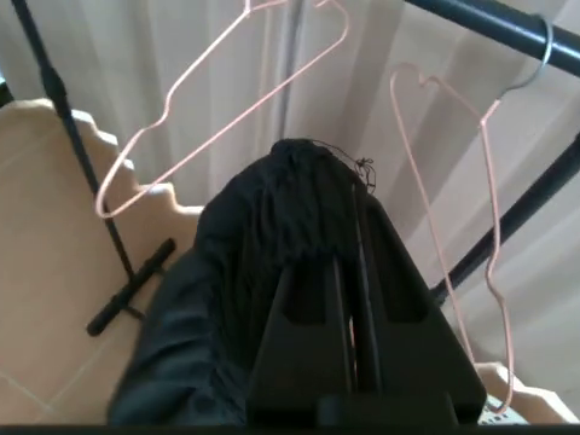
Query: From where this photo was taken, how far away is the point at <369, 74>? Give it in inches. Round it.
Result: 31 in
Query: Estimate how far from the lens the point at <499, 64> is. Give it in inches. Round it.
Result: 25 in
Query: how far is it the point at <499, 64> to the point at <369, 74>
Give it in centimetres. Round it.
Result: 24 cm
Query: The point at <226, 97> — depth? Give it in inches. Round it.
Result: 41 in
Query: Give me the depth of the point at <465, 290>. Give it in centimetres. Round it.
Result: 109 cm
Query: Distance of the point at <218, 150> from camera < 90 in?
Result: yes
